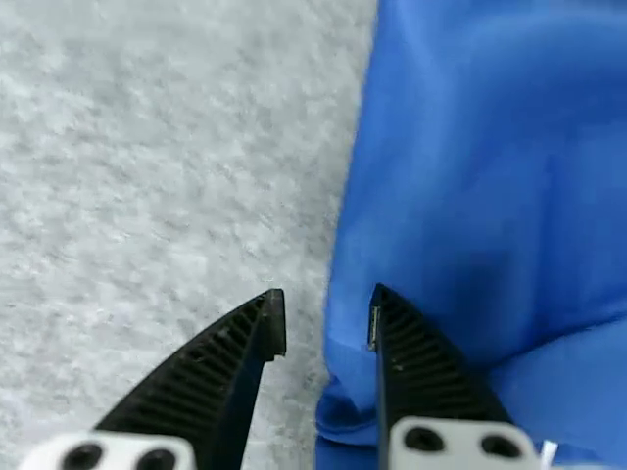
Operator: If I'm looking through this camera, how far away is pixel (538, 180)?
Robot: 13 centimetres.
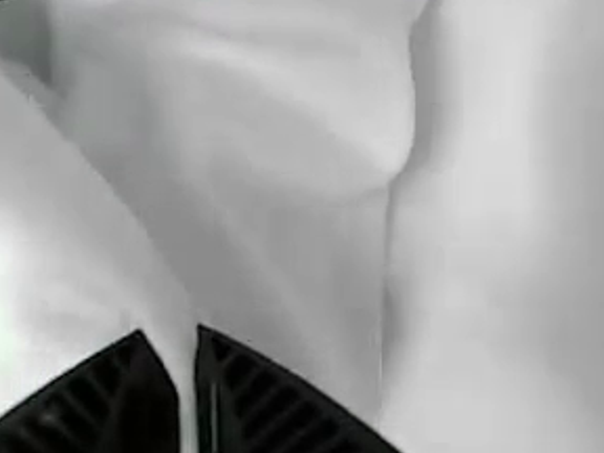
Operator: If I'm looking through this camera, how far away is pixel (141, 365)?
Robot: 12 centimetres.
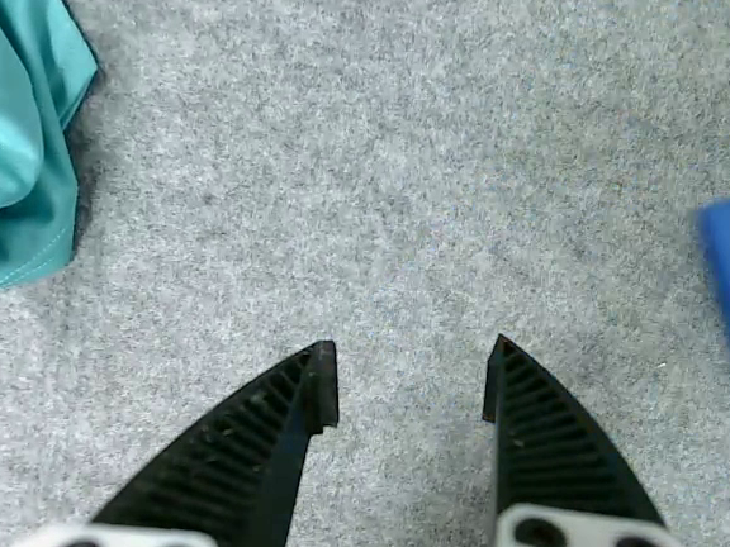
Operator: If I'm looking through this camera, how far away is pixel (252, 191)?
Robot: 23 centimetres.
